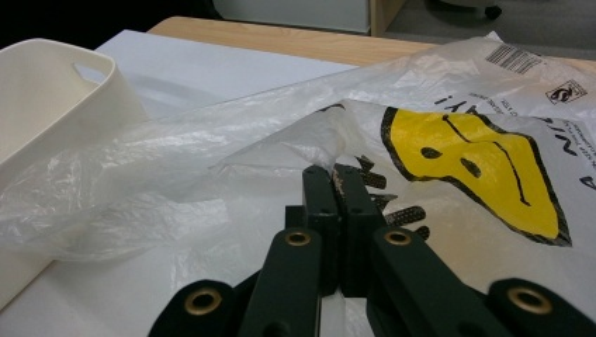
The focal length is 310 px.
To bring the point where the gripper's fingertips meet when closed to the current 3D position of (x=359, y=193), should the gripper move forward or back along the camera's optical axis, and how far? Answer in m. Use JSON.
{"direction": "back", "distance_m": 0.022}

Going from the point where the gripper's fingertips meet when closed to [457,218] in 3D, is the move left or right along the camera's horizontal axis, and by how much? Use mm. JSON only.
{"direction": "right", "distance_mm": 83}

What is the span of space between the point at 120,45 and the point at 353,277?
571 millimetres

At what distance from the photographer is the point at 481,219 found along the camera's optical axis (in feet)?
0.577

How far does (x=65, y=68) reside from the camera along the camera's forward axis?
1.065 feet

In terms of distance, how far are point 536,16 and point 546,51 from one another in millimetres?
275

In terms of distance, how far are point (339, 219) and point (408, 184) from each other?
109 millimetres

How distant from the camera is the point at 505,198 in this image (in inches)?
7.12

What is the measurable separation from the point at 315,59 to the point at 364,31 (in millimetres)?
1194

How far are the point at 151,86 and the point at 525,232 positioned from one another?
1.373 feet

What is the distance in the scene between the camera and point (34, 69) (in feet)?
1.096

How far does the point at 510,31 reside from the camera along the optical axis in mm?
1306

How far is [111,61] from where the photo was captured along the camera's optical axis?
25.0 cm

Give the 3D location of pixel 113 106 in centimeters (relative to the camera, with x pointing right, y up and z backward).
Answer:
(-14.6, 4.9, -24.0)

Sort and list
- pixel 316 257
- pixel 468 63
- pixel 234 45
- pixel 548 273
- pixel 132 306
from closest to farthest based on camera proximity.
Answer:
pixel 316 257 → pixel 548 273 → pixel 132 306 → pixel 468 63 → pixel 234 45

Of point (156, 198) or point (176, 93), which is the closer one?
point (156, 198)

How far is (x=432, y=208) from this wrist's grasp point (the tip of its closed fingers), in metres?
0.092

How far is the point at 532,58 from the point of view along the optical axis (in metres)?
0.241

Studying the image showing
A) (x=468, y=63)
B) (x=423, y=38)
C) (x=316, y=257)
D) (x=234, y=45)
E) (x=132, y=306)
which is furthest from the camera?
(x=423, y=38)

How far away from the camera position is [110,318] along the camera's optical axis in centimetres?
20.8

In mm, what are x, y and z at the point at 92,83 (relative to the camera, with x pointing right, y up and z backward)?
(-219, 90, -323)

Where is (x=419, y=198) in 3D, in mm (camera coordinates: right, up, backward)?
(69, -17, -172)

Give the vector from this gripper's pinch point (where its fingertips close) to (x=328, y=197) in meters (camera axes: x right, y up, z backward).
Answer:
(0.000, -0.002, 0.023)

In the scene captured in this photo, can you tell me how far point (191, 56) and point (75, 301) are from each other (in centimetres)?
32.8

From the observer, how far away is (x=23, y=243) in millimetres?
214

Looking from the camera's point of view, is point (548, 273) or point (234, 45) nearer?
point (548, 273)

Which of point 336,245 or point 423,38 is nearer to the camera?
point 336,245
